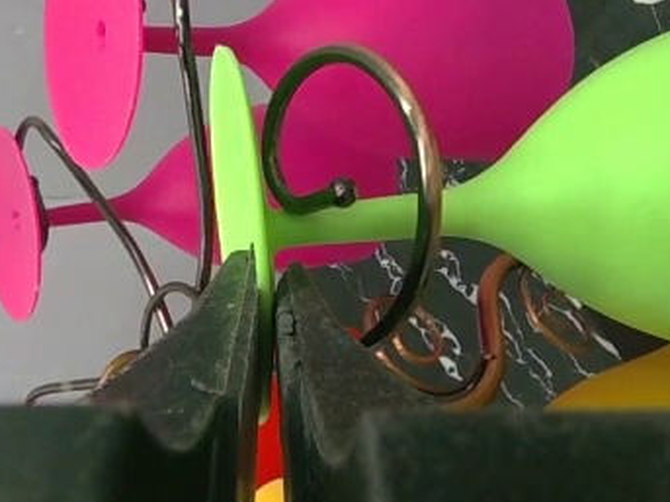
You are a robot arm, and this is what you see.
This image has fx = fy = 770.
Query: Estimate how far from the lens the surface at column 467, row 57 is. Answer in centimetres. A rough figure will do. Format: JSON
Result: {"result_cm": 25}
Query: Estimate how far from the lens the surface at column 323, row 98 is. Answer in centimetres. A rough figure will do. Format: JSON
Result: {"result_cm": 25}
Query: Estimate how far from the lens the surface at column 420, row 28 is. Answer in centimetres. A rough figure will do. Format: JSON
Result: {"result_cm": 25}
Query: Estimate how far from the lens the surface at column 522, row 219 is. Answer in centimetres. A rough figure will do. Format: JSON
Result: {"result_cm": 16}
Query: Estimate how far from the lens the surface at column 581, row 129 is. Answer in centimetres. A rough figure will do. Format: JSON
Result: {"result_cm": 16}
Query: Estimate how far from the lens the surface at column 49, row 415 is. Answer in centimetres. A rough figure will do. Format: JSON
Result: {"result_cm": 3}
